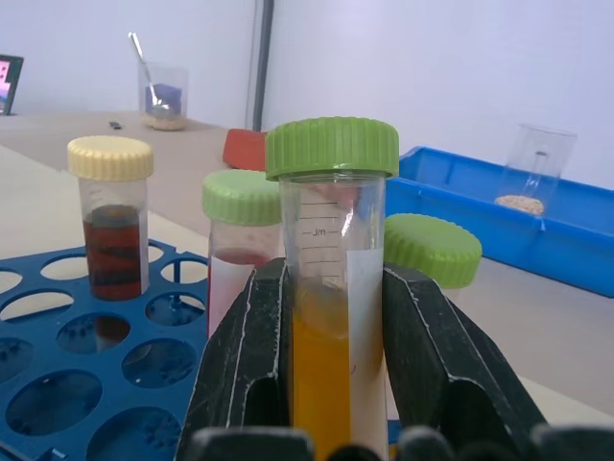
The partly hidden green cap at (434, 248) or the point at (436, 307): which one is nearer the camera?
the point at (436, 307)

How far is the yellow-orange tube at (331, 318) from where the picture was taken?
3.3 in

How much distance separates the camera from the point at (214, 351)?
2.5 in

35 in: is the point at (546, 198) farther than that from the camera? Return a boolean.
false

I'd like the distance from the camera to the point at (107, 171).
6.2 in

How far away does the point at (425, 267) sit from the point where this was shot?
4.5 in

